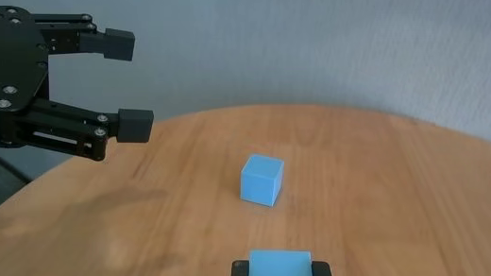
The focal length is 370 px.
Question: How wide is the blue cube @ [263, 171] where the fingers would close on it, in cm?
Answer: Probably around 3.3 cm.

